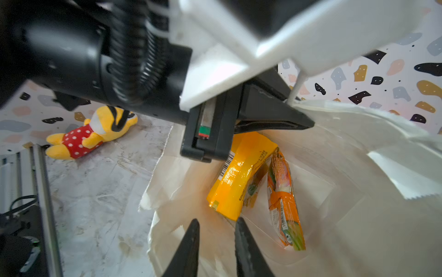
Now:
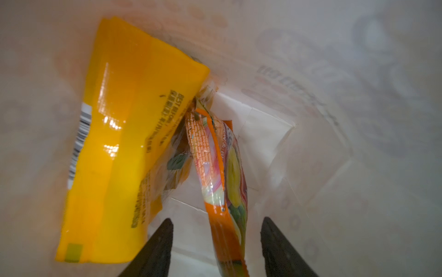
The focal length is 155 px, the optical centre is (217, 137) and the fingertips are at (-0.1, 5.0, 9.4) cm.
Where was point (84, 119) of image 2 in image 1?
[230, 156]
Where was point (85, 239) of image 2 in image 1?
[221, 200]
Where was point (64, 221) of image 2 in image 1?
[216, 189]
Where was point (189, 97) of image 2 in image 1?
[269, 153]
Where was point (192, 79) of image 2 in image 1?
[272, 147]
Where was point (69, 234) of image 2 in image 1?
[216, 196]
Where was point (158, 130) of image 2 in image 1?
[257, 162]
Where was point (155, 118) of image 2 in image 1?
[256, 158]
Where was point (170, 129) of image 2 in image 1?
[261, 163]
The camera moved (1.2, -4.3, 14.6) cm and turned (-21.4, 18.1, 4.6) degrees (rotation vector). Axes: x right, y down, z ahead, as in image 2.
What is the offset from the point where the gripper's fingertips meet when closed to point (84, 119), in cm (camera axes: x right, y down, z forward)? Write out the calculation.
Same point in image 1: (230, 156)
Lens distortion: small
With the camera's turn undone = (230, 156) rotated by (21.4, -18.1, -4.6) degrees = (179, 97)
Shift in x = 179 − 84 = 95 px
Pixels from centre = 179 − 217 = -38 px
Depth = (focal length × move right − pixels from centre × move ahead) ÷ shift = (155 × 1.2 − (-38) × 14.6) ÷ 95 = (186 − (-554.8)) ÷ 95 = 740.8 ÷ 95 = 7.8 cm
Right of the camera = (x − centre x) × depth ÷ focal length = (84 − 217) × 7.8 ÷ 155 = -6.7 cm
Down from the camera = (y − centre y) × depth ÷ focal length = (119 − 137) × 7.8 ÷ 155 = -0.9 cm
From the fingertips = (right, down, depth) − fingertips = (-6.7, -0.9, 7.8) − (-0.1, 5.0, 9.4) = (-6.6, -5.9, -1.6) cm
Between the fingers? no
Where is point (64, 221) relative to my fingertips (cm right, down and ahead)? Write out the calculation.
Same point in image 1: (216, 189)
Lens distortion: small
With the camera's turn undone = (216, 189) rotated by (21.4, -18.1, -4.6) degrees = (168, 132)
Shift in x = 168 − 64 = 104 px
Pixels from centre = 168 − 217 = -49 px
Depth = (focal length × move right − pixels from centre × move ahead) ÷ shift = (155 × 1.2 − (-49) × 14.6) ÷ 104 = (186 − (-715.4)) ÷ 104 = 901.4 ÷ 104 = 8.7 cm
Right of the camera ≈ -8.6 cm
Down from the camera ≈ 4.4 cm
From the fingertips = (right, down, depth) − fingertips = (-8.6, 4.4, 8.7) − (-0.1, 5.0, 9.4) = (-8.5, -0.6, -0.7) cm
Between the fingers? no
